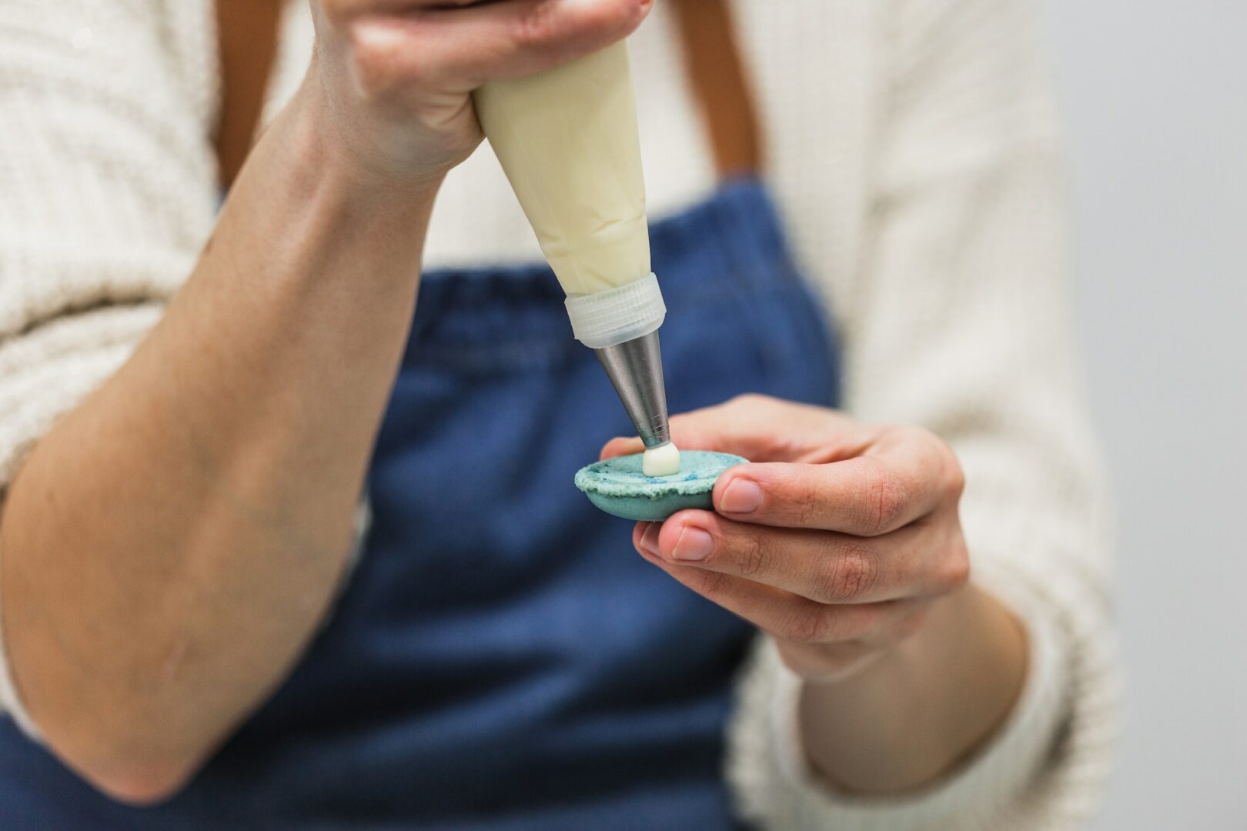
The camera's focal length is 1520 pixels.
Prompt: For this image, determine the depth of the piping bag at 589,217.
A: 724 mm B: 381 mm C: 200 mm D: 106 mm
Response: B

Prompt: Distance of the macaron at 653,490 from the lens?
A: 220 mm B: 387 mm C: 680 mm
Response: B

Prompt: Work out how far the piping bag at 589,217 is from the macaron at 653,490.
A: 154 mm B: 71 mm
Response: B

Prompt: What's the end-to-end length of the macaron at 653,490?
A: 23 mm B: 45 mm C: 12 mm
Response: B

